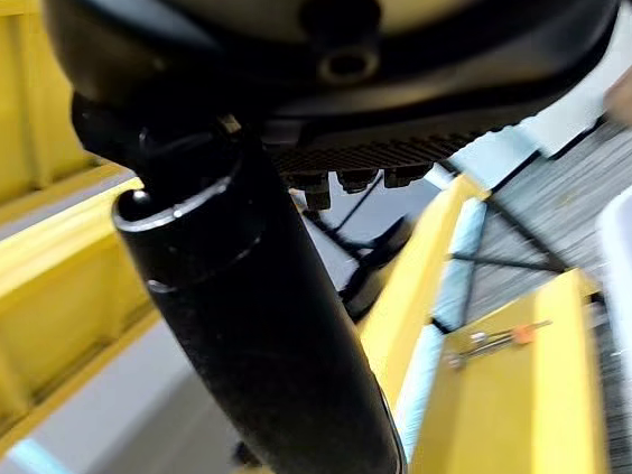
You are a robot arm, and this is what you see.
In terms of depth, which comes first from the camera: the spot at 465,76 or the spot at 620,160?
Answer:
The spot at 465,76
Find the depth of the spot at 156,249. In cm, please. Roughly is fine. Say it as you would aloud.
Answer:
Five centimetres
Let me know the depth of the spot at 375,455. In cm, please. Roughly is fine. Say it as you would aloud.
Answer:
Seven centimetres
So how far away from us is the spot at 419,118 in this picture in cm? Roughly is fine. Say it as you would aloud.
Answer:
Six centimetres
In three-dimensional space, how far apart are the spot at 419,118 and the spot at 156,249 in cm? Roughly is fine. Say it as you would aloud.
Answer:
Five centimetres
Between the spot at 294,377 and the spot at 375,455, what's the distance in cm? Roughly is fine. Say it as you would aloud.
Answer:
Three centimetres
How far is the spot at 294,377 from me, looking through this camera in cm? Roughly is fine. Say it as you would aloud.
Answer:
Six centimetres
